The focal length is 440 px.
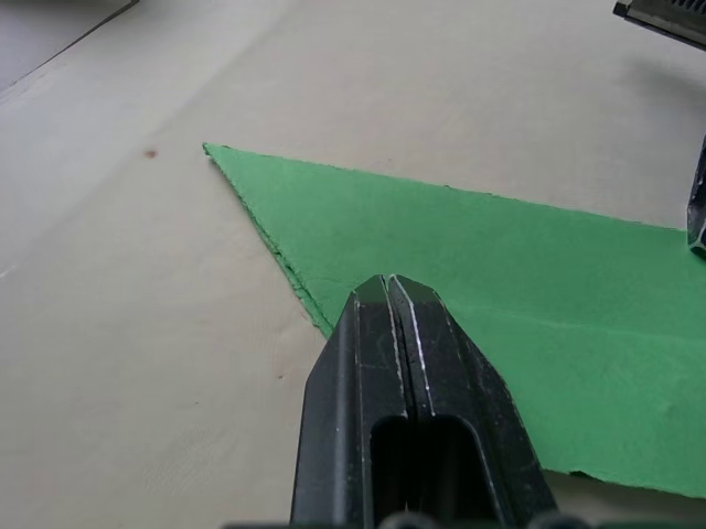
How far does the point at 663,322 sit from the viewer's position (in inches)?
4.17

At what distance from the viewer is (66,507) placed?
0.254 feet

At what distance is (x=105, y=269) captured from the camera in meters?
0.105

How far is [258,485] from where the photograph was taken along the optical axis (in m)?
0.081

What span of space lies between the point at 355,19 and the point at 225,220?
0.109m

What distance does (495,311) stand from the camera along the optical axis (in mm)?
105

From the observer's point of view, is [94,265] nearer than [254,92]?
Yes

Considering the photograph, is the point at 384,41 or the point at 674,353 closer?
the point at 674,353

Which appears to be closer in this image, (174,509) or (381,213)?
(174,509)

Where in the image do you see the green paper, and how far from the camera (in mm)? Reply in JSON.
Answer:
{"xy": [528, 287], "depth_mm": 110}

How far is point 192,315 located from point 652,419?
0.339ft

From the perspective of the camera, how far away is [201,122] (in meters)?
0.135

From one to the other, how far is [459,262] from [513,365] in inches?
1.15

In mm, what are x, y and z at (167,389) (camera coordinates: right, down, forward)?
(-39, 26, 90)

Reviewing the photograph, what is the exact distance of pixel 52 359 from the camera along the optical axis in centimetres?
9.2

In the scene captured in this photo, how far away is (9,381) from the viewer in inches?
3.47

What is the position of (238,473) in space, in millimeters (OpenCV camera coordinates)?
(-22, 40, 82)
